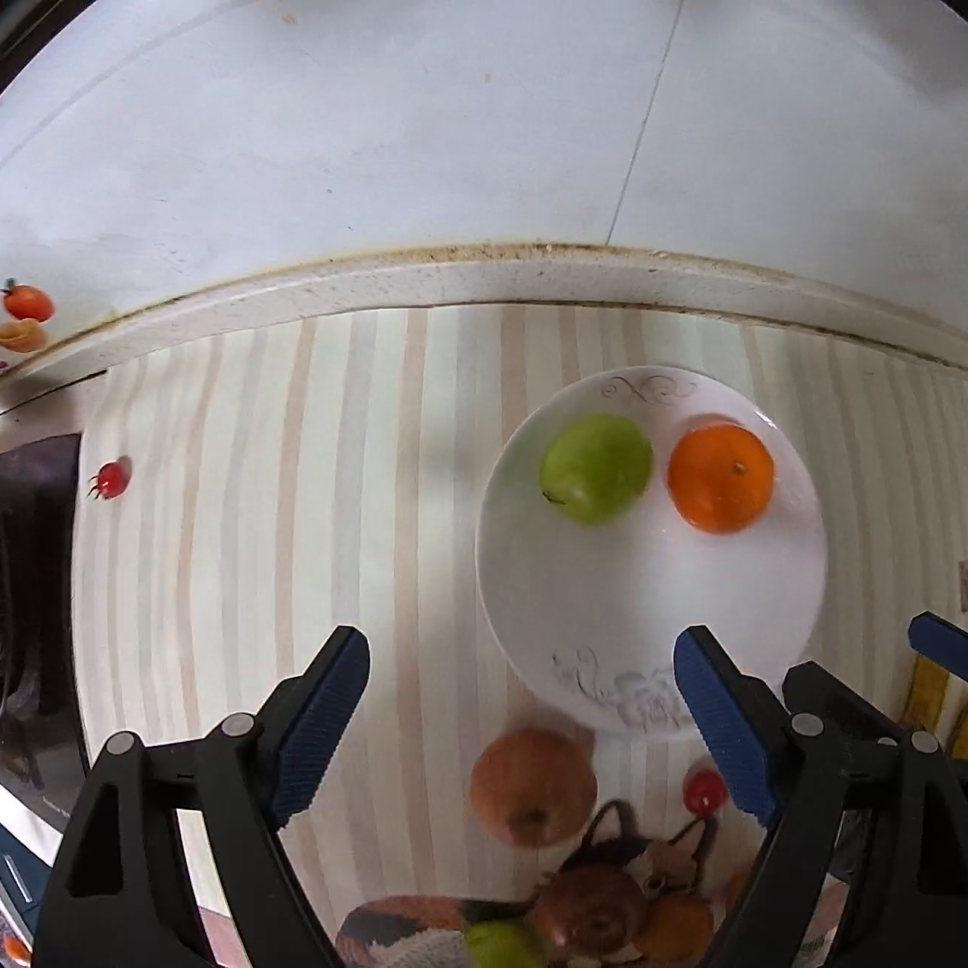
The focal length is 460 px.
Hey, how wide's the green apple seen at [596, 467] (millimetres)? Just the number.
58
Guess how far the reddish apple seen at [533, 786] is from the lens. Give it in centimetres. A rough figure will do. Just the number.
18
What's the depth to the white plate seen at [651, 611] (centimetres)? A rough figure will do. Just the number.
25
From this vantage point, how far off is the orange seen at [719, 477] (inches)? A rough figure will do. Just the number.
9
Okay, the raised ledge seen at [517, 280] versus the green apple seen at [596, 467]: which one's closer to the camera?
green apple
